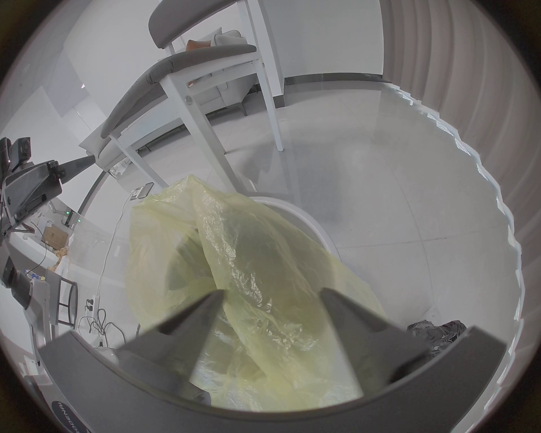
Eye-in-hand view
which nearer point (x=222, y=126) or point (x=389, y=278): point (x=389, y=278)
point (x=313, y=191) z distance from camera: 47.8 cm
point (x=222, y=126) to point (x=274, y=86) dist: 48.5 cm
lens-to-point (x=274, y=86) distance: 80.2 cm
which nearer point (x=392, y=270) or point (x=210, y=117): point (x=392, y=270)
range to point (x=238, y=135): 83.2 cm
